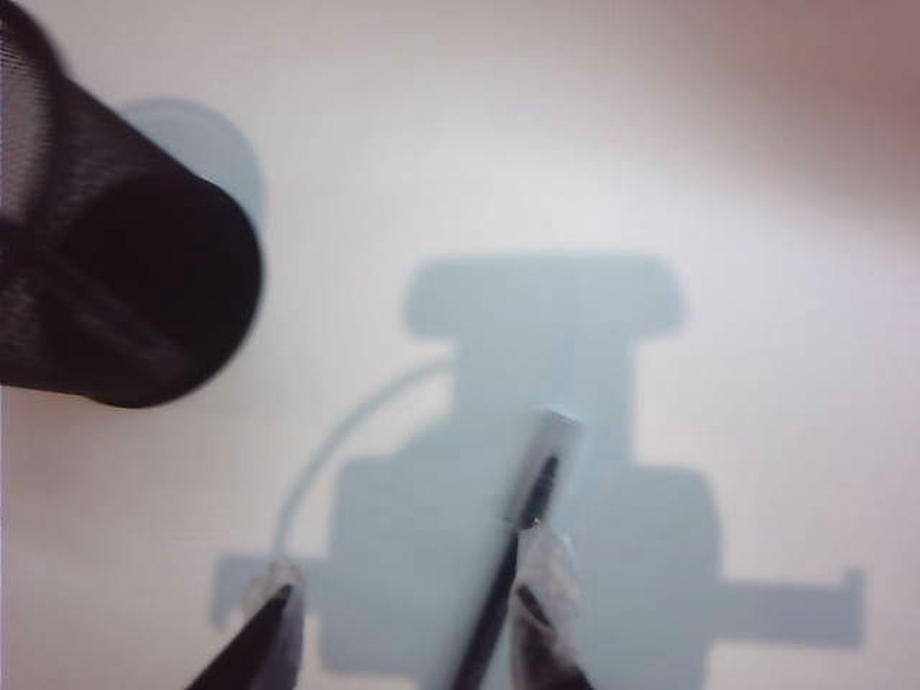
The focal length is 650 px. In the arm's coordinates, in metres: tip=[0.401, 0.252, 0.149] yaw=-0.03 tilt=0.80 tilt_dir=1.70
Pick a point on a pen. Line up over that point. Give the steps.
Pen: pixel (496, 594)
Spot straight below the gripper: (496, 549)
Error right in the picture ≈ 0.000 m
Error up in the picture ≈ -0.012 m
Picture right, in the arm's axes = (cos(yaw), sin(yaw)) = (cos(-0.03), sin(-0.03)) = (1.000, -0.030)
Picture up, in the arm's axes = (-sin(yaw), cos(yaw)) = (0.030, 1.000)
Move = error right * picture right + error up * picture up = 0.000 * (1.000, -0.030) + (-0.012) * (0.030, 1.000) = (0.000, -0.012) m
Target = tip + move = (0.401, 0.252) + (0.000, -0.012) = (0.401, 0.240) m
Length of the move = sqrt(0.000^2 + (-0.012)^2) = 0.012 m
Lined up before the move (within 0.02 m)? 0.012 < 0.02, so yes
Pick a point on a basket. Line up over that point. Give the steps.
Basket: pixel (115, 275)
Spot straight below the gripper: (496, 549)
Error right in the picture ≈ -0.086 m
Error up in the picture ≈ 0.065 m
Picture right, in the arm's axes = (cos(yaw), sin(yaw)) = (cos(-0.03), sin(-0.03)) = (1.000, -0.030)
Picture up, in the arm's axes = (-sin(yaw), cos(yaw)) = (0.030, 1.000)
Move = error right * picture right + error up * picture up = -0.086 * (1.000, -0.030) + 0.065 * (0.030, 1.000) = (-0.084, 0.068) m
Target = tip + move = (0.401, 0.252) + (-0.084, 0.068) = (0.317, 0.320) m
Length of the move = sqrt((-0.084)^2 + 0.068^2) = 0.108 m
Lined up before the move (within 0.02 m)? 0.108 >= 0.02, so no
